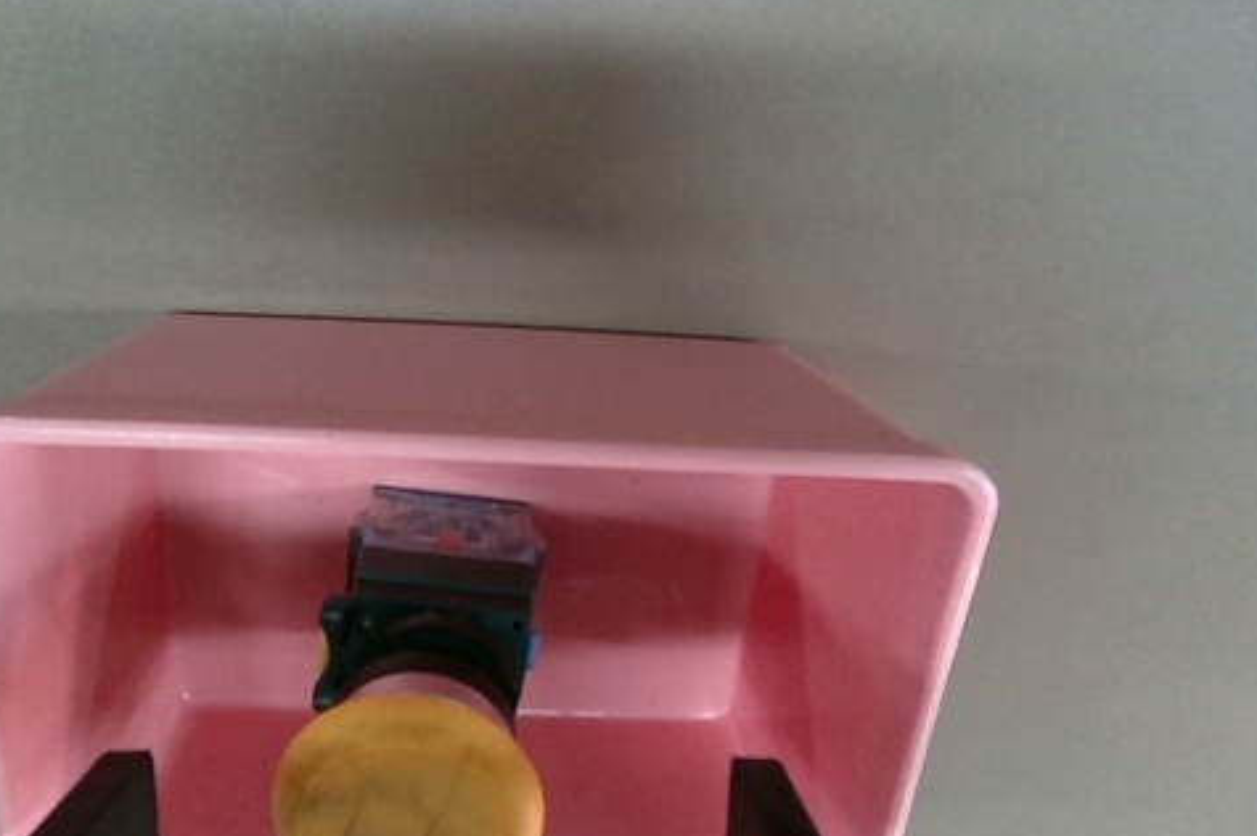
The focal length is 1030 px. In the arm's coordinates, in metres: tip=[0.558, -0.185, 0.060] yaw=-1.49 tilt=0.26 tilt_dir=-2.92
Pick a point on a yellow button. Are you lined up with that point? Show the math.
Yellow button: at (408, 813)
Going straight down, the gripper lands at: (452, 786)
Gap right in the picture ≈ -0.005 m
Gap up in the picture ≈ 0.011 m (measured parallel to the ground, though from here the point appears below the landing spot)
Picture right, in the arm's axes = (cos(yaw), sin(yaw)) = (cos(-1.49), sin(-1.49)) = (0.081, -0.997)
Picture up, in the arm's axes = (-sin(yaw), cos(yaw)) = (0.997, 0.081)
Move = gap right * picture right + gap up * picture up = -0.005 * (0.081, -0.997) + 0.011 * (0.997, 0.081) = (0.011, 0.006) m
Goal = tip + move = (0.558, -0.185) + (0.011, 0.006) = (0.569, -0.179) m
Distance to move = sqrt(0.011^2 + 0.006^2) = 0.013 m
Lined up (within 0.02 m)? 0.013 < 0.02, so yes
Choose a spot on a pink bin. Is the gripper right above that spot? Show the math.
Pink bin: at (38, 543)
Going straight down, the gripper lands at: (452, 786)
Gap right in the picture ≈ -0.063 m
Gap up in the picture ≈ 0.039 m
Picture right, in the arm's axes = (cos(yaw), sin(yaw)) = (cos(-1.49), sin(-1.49)) = (0.081, -0.997)
Picture up, in the arm's axes = (-sin(yaw), cos(yaw)) = (0.997, 0.081)
Move = gap right * picture right + gap up * picture up = -0.063 * (0.081, -0.997) + 0.039 * (0.997, 0.081) = (0.034, 0.066) m
Goal = tip + move = (0.558, -0.185) + (0.034, 0.066) = (0.592, -0.119) m
Distance to move = sqrt(0.034^2 + 0.066^2) = 0.074 m
Lined up (within 0.02 m)? 0.074 >= 0.02, so no
